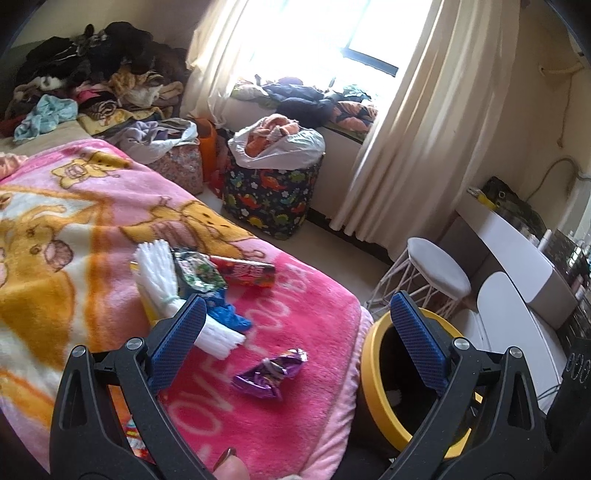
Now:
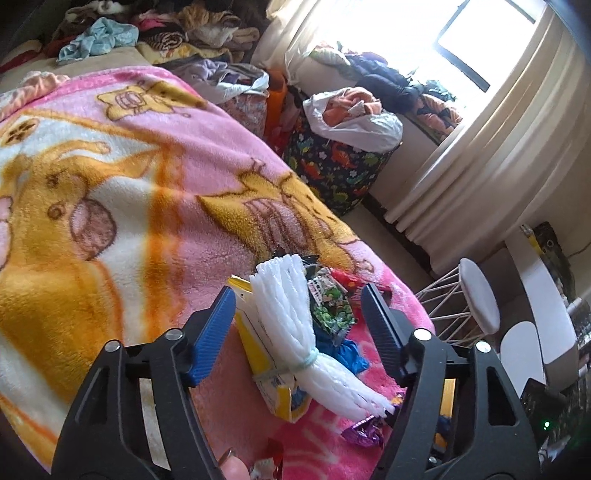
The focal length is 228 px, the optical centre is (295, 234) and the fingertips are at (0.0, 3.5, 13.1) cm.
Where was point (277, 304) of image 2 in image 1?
[146, 266]
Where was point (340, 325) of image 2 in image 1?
[210, 288]
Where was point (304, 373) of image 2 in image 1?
[166, 310]
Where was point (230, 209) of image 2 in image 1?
[139, 230]
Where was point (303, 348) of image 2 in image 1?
[163, 292]
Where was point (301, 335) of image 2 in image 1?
[163, 284]
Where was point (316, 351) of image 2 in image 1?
[176, 296]
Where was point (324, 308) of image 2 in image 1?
[196, 278]
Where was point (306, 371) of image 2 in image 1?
[166, 308]
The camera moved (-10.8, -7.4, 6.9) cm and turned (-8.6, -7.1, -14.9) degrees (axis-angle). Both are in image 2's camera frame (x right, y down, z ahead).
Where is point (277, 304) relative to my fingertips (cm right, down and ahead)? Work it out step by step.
Match in image 1: (146, 266)
Lens distortion: large, but it mostly cancels out here
Corrected for the turn = (146, 266) rotated by (8.6, 7.1, 14.9) degrees = (184, 198)
Shift in y = 198 - 304 = -106 px
Pixels from centre = 198 - 234 = -36 px
Depth = (focal length × move down - pixels from centre × move ahead) / shift = (228 × (-7.4) - (-36) × 6.9) / (-106) = (-1687.2 - (-248.4)) / (-106) = -1438.8 / (-106) = 13.6 cm
Right of the camera = (x - centre x) × depth / focal length = (277 - 295) × 13.6 / 228 = -1.1 cm
Down from the camera = (y - centre y) × depth / focal length = (304 - 234) × 13.6 / 228 = 4.2 cm
From the fingertips = (right, down, depth) - fingertips = (-1.1, 4.2, 13.6) - (0.0, 3.5, 13.1) = (-1.1, 0.7, 0.5) cm
Between the fingers? yes
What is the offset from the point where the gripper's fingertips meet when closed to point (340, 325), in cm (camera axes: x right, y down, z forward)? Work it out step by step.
Match in image 1: (210, 288)
Lens distortion: too large to triangulate
Depth by eye ≈ 17.6 cm
Right of the camera ≈ 3.7 cm
Down from the camera ≈ 7.5 cm
From the fingertips = (right, down, depth) - fingertips = (3.7, 7.5, 17.6) - (0.0, 3.5, 13.1) = (3.7, 4.0, 4.5) cm
Between the fingers? no
